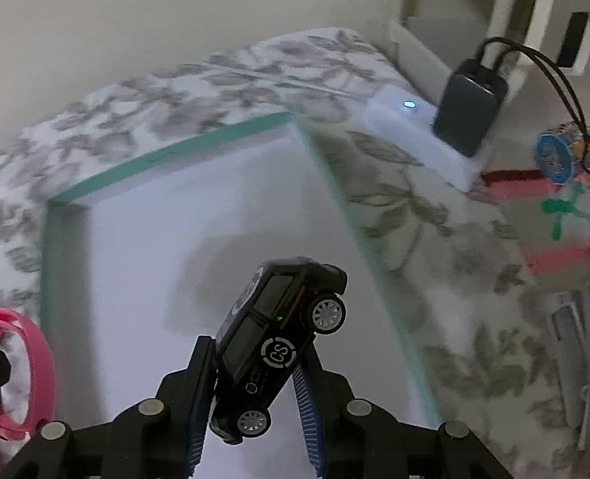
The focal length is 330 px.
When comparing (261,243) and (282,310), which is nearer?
(282,310)

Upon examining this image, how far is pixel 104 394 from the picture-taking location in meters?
0.18

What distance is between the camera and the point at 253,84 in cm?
32.5

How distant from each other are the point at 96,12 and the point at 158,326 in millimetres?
380

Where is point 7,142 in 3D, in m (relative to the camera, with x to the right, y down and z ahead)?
(-0.405, -0.152, 0.325)

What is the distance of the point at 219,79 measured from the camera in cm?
33.3

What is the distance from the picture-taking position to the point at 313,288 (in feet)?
0.33

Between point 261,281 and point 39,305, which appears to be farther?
point 39,305

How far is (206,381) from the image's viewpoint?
0.09m

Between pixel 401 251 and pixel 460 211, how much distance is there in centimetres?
6.9

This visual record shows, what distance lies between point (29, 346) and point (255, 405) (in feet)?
0.32

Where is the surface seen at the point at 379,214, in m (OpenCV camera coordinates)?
(0.064, -0.019, 0.243)

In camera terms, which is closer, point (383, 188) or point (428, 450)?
point (428, 450)

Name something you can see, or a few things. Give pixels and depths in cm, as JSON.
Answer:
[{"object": "black toy car", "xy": [272, 348], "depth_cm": 9.6}]

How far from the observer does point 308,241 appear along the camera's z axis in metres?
0.23

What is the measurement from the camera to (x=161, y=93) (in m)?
0.33

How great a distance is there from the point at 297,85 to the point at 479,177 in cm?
20.2

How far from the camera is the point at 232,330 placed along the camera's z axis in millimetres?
98
